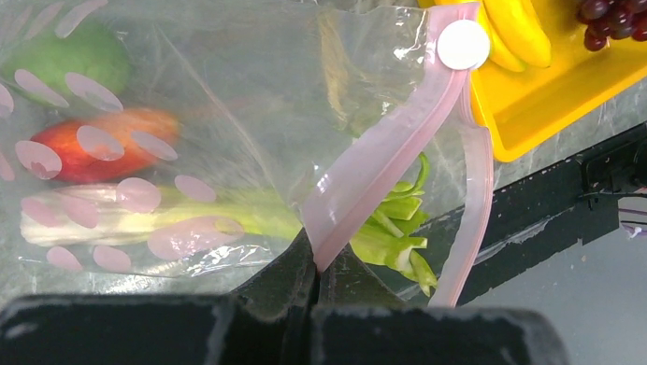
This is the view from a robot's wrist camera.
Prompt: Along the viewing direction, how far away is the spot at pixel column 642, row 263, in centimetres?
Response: 55.4 centimetres

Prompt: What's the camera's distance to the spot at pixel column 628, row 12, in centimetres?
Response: 35.7 centimetres

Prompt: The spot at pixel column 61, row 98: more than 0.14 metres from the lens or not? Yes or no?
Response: yes

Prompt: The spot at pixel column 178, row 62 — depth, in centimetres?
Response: 34.2 centimetres

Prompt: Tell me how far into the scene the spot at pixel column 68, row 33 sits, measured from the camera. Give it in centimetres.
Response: 30.7 centimetres

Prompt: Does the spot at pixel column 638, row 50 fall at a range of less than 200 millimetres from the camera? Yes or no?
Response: no

